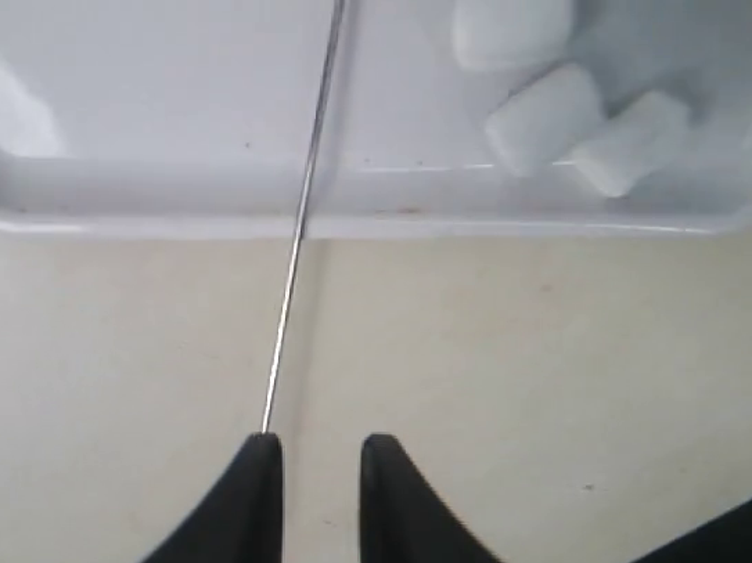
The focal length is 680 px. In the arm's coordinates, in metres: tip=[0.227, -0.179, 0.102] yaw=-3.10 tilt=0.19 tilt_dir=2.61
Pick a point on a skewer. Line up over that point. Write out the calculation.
Skewer: pixel (299, 234)
Spot straight below the gripper: (269, 255)
Error right in the image ≈ 0.009 m
Error up in the image ≈ 0.008 m
Image right, in the arm's axes = (cos(yaw), sin(yaw)) = (cos(-3.10), sin(-3.10)) = (-0.999, -0.042)
Image up, in the arm's axes = (-sin(yaw), cos(yaw)) = (0.042, -0.999)
Move = error right × image right + error up × image up = 0.009 × (-0.999, -0.042) + 0.008 × (0.042, -0.999) = (-0.009, -0.008) m
New position = tip + move = (0.227, -0.179) + (-0.009, -0.008) = (0.218, -0.187) m
Distance to move = √((-0.009)² + (-0.008)²) = 0.012 m
Lined up before moving (within 0.02 m)? 0.012 < 0.02, so yes
